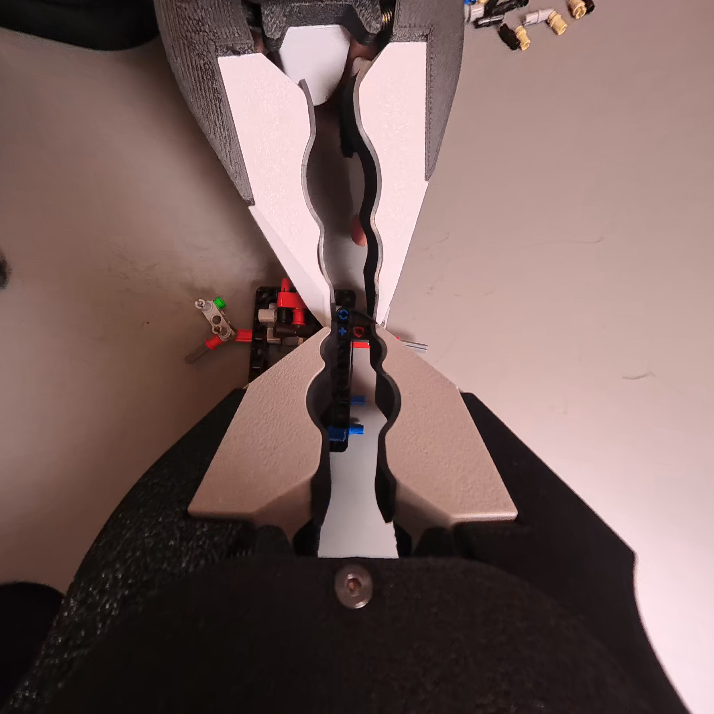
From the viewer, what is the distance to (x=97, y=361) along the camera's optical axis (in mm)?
197

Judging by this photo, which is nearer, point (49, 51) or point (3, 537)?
point (3, 537)

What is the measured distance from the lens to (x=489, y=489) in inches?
2.68

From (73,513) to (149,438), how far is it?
61 mm

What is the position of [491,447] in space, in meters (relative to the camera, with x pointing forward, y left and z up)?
(0.077, -0.032, -0.022)

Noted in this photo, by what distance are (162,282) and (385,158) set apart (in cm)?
15.7

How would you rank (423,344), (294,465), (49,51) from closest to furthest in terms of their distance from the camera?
(294,465) → (423,344) → (49,51)

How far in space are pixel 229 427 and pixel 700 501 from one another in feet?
0.721

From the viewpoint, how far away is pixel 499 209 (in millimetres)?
188

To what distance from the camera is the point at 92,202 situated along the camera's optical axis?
0.213m

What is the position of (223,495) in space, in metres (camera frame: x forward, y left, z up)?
(0.066, 0.028, -0.028)

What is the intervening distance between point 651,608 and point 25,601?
12.48 inches

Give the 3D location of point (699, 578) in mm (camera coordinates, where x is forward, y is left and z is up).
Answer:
(153, -162, -105)

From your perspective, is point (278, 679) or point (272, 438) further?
point (272, 438)

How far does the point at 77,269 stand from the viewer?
0.207 m

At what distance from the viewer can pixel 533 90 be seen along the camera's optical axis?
0.196m

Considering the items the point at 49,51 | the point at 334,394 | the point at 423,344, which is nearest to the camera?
the point at 334,394

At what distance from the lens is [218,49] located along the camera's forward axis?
9.6 cm

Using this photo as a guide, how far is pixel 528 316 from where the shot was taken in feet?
0.583

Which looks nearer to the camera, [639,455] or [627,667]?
[627,667]

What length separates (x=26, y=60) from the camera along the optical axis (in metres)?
0.234

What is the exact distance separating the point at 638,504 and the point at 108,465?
286 mm

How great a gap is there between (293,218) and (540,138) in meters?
0.167
